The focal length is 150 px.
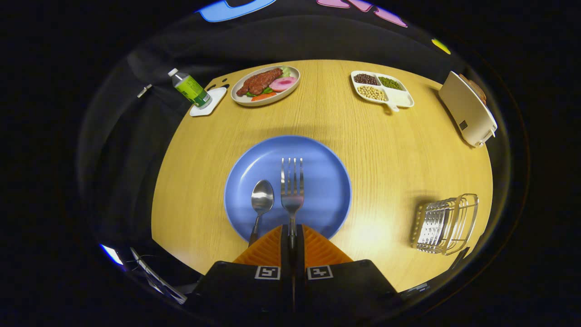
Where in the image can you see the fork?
(292,190)

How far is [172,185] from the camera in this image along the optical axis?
0.318 meters

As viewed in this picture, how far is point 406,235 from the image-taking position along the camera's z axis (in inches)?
6.63

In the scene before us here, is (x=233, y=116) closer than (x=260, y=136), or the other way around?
(x=260, y=136)

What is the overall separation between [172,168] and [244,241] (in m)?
0.343

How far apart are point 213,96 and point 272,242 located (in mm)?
569

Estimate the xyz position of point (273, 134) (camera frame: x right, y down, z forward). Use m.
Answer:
(-0.042, -0.083, 0.298)

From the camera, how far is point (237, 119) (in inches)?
13.60

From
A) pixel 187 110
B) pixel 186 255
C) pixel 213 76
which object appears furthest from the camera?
pixel 187 110

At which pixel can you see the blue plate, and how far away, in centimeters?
[327,181], 22.9 centimeters

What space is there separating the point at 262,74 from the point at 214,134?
0.841 feet

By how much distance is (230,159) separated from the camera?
0.980 feet

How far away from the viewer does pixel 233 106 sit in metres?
0.375

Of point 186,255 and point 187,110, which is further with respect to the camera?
point 187,110

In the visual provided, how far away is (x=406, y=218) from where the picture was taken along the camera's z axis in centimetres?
18.1

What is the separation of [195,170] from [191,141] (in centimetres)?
12.5

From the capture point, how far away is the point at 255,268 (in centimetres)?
6.4

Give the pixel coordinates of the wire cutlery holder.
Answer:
[447, 223]

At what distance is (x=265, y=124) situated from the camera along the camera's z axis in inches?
12.39

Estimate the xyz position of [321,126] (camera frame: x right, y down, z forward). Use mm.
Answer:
(54, -100, 282)
